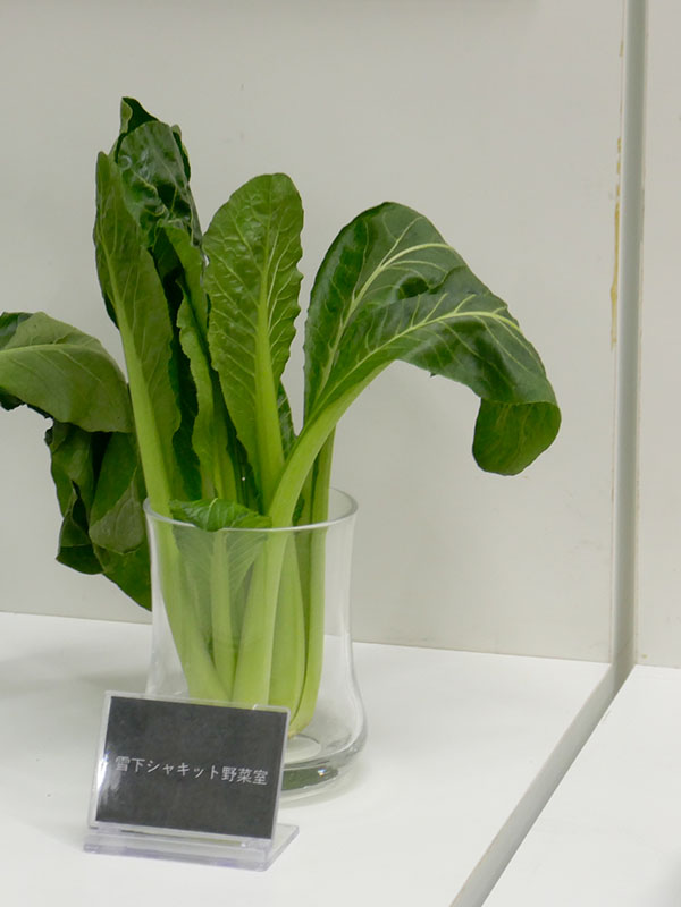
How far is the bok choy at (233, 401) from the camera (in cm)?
143.0
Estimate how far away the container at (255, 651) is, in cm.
144.4
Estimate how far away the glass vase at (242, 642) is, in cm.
144.4
